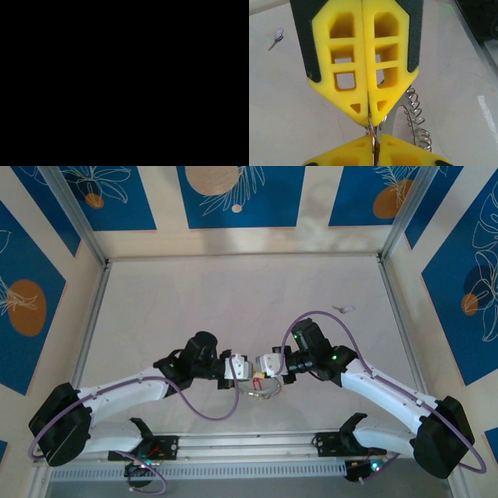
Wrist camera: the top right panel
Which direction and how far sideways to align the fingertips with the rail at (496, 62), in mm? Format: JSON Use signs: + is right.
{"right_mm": 177}
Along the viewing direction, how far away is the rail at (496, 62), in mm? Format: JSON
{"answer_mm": 250}
